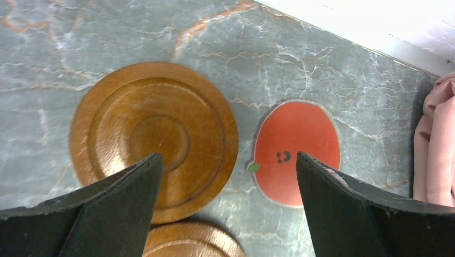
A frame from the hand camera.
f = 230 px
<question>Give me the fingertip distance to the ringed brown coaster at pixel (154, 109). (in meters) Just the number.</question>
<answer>0.061</answer>
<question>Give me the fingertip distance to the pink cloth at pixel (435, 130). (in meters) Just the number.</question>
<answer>0.172</answer>
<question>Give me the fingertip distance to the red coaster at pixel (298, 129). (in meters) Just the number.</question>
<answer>0.071</answer>
